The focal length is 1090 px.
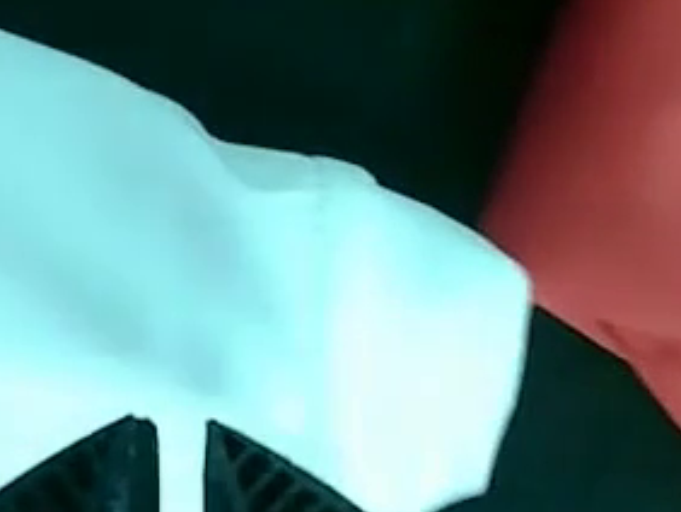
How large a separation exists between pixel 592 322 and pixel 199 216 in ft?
0.174

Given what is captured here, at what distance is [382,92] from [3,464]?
2.94 inches

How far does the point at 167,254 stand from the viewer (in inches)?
5.77

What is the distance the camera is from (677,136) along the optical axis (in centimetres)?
13.6

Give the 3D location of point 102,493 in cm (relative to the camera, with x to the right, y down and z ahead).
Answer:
(-2.5, 2.5, 11.2)

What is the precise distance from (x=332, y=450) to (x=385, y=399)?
0.034 feet

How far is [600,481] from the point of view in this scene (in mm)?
166

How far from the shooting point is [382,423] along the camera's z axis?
0.150m

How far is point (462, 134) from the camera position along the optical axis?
156mm

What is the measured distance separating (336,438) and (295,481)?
3.4cm

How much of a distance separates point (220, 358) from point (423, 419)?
0.095 feet

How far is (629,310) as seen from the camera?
5.42 inches

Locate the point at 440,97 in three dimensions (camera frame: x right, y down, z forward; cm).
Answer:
(1.4, -2.2, 15.4)

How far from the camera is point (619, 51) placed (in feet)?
0.458

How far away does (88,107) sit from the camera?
5.69 inches

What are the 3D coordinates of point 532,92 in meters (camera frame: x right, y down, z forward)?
(0.026, -0.022, 0.152)

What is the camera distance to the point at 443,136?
0.510 ft
